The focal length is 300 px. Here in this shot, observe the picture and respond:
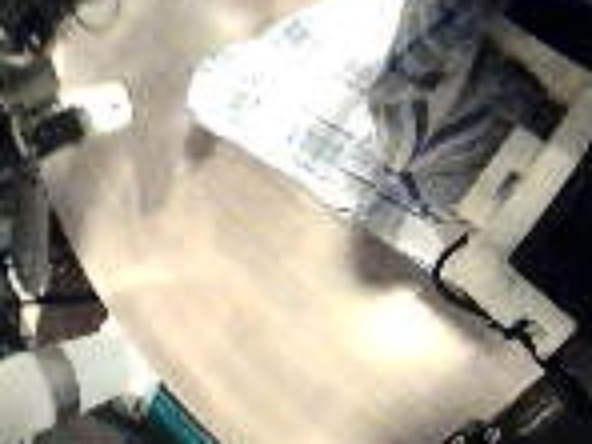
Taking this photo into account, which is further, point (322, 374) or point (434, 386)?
point (322, 374)

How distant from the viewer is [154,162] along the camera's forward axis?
302mm

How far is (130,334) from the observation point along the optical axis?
0.310 meters

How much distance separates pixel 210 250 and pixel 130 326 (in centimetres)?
14.7

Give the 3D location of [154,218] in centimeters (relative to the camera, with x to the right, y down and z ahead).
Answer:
(-14.2, -0.6, 29.7)

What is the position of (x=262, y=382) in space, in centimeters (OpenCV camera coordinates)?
(-3.4, 13.4, 23.9)

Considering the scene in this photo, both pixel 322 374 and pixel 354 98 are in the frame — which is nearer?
pixel 354 98

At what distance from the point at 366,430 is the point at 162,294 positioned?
0.225 meters

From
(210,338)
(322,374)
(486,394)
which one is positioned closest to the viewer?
(486,394)

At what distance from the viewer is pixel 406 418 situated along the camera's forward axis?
0.618 ft

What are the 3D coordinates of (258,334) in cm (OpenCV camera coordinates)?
(-3.4, 9.1, 24.2)

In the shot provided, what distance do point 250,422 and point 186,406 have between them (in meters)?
0.078

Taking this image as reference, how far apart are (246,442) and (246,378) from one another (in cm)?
7.1

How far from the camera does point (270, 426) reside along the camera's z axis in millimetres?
234

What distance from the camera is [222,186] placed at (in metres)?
0.264

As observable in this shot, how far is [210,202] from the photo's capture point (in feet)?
0.882

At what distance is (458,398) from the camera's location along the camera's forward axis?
17.4 cm

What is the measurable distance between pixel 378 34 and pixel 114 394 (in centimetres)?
51.0

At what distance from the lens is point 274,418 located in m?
0.233

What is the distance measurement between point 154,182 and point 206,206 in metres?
0.075

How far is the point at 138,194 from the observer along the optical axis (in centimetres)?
31.0

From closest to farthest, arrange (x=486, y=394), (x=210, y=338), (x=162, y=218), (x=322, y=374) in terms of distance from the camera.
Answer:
(x=486, y=394) < (x=322, y=374) < (x=210, y=338) < (x=162, y=218)

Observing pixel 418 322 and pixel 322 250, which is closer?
pixel 418 322
